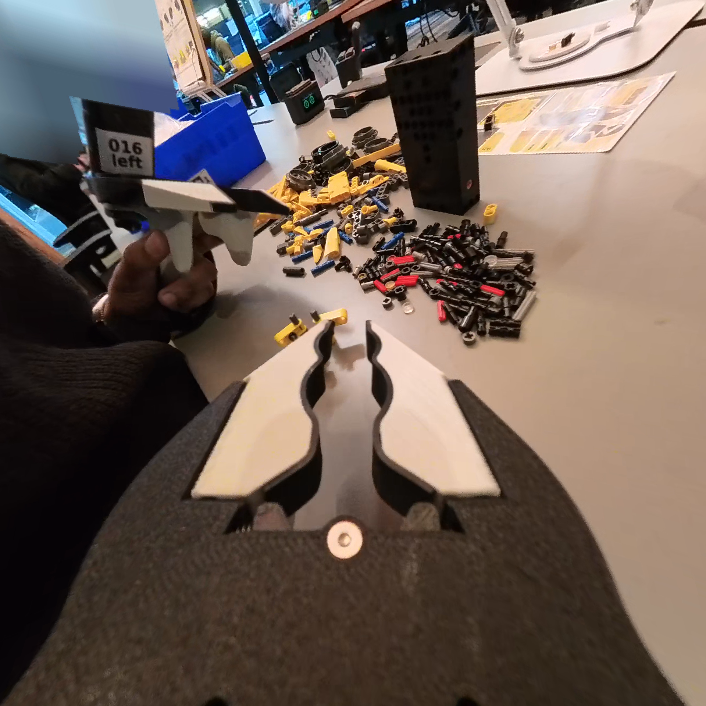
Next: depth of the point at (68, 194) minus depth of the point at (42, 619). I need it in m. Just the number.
1.393
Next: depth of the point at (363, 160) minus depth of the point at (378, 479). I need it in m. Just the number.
0.283
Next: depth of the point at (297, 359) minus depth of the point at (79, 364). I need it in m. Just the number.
-0.075
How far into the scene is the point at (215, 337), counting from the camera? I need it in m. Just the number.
0.275
